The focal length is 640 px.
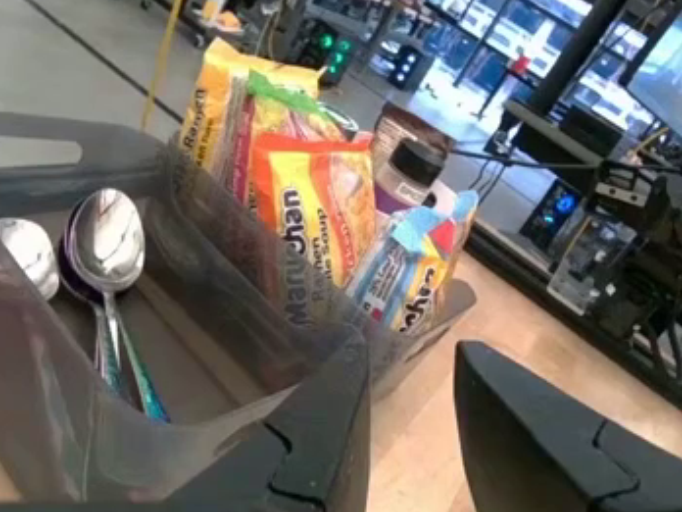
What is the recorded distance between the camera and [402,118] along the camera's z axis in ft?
2.050

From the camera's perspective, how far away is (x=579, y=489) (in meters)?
0.061

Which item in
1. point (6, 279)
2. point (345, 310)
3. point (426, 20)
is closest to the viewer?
point (6, 279)

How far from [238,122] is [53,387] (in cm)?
19.6

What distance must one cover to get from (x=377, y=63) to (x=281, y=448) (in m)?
4.787

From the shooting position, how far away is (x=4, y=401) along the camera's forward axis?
0.807 feet

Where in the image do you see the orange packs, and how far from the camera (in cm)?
(304,204), 36.6 cm

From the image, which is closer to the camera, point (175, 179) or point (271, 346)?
point (271, 346)

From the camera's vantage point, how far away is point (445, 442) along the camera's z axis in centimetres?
41.7

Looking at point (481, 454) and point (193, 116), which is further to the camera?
point (193, 116)

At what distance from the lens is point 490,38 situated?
432.5 cm

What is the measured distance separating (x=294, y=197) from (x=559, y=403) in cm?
29.1

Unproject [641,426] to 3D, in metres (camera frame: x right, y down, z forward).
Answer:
(0.289, 0.164, 0.604)

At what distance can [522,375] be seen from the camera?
89 millimetres

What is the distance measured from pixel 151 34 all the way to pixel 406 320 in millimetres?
3985

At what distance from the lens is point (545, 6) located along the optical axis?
4.136m

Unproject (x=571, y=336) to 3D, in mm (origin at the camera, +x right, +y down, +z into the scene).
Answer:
(260, 90, 712)

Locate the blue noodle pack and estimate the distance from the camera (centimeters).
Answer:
(418,256), 33.3 centimeters

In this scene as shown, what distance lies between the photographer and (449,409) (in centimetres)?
45.4
